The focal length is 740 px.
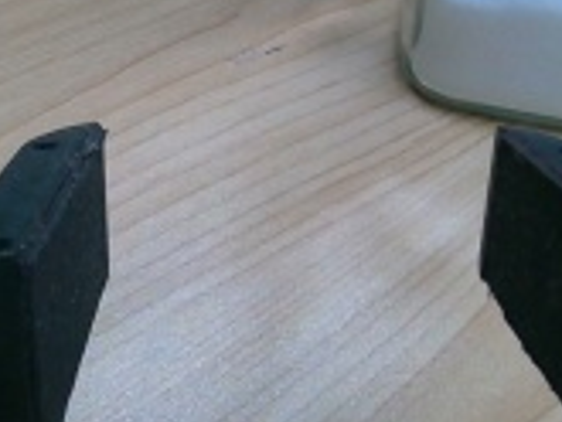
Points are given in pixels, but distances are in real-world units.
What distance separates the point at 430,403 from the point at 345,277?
0.032 metres

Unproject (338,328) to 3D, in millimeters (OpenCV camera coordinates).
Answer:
(12, 24, 158)

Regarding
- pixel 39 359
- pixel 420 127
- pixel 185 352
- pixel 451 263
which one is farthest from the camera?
pixel 420 127

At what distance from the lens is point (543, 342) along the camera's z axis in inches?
3.63

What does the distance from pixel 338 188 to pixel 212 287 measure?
4.3 centimetres

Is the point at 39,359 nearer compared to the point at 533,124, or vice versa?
the point at 39,359

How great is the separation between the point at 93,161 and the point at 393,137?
0.392 feet

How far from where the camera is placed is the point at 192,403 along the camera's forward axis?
0.470 ft

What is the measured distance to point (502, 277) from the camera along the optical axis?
4.01 inches

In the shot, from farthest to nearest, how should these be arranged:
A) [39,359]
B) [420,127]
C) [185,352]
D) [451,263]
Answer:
[420,127] > [451,263] > [185,352] > [39,359]

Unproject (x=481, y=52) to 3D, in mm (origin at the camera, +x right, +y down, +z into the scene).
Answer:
(52, -41, 192)

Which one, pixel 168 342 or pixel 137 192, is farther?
pixel 137 192

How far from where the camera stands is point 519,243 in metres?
0.096

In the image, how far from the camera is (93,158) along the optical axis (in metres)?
0.092

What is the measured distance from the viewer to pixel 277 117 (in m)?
0.199

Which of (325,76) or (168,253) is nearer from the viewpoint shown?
(168,253)

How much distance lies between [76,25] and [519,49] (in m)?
0.126

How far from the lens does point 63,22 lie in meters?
0.217

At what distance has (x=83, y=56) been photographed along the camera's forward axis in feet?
0.681

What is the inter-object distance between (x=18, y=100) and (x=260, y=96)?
0.216 feet

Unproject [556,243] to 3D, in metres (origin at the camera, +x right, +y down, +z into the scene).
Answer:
(0.031, 0.003, 0.087)

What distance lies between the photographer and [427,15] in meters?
0.194

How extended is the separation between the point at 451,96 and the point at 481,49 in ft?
0.057
